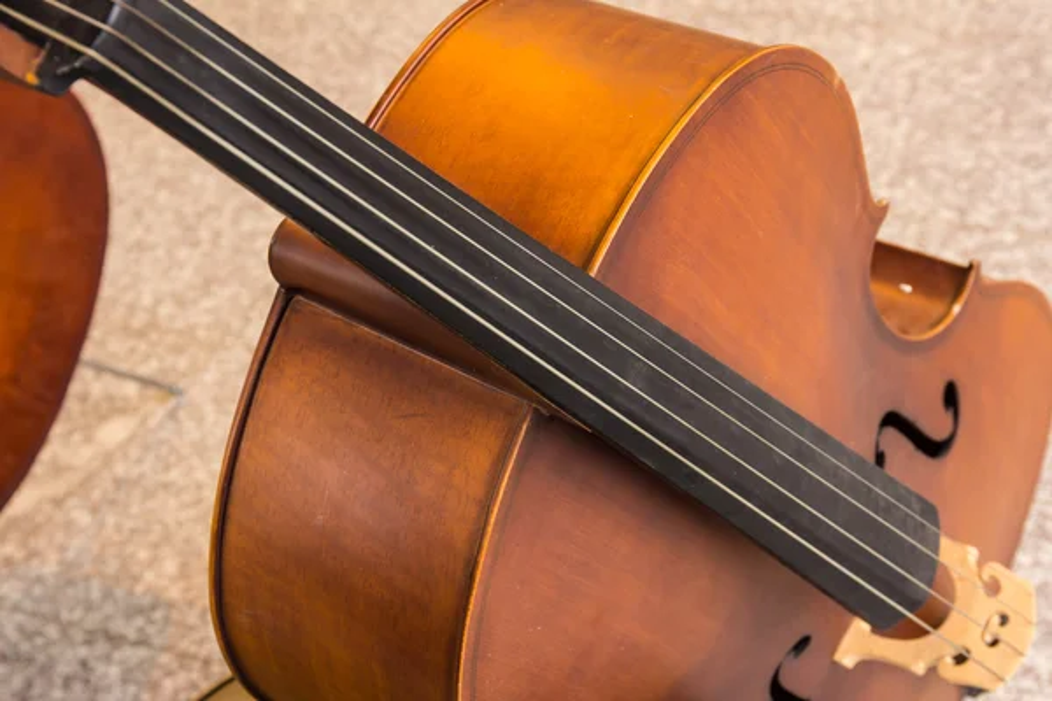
[request] What does the f-hole located at 919,435 measure across in metres? Roughly is fine.
[reply] 0.03 m.
